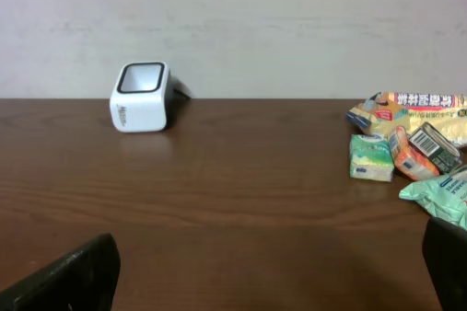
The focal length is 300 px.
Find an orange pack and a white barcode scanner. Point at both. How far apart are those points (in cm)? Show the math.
Orange pack: at (414, 164), depth ≈ 36.6 cm
White barcode scanner: at (141, 96), depth ≈ 47.3 cm
Gap across the image ≈ 39.2 cm
Depth gap = 47.3 − 36.6 = 10.7 cm
Total distance = √(gap across the image² + depth gap²) = √(39.2² + 10.7²) = 40.6 cm
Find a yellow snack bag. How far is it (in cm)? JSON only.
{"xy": [464, 118], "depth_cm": 40.6}
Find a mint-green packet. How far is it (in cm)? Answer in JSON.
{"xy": [464, 191], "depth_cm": 31.3}
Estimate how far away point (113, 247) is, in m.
0.087
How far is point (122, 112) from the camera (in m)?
0.479
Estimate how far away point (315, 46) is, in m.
0.550
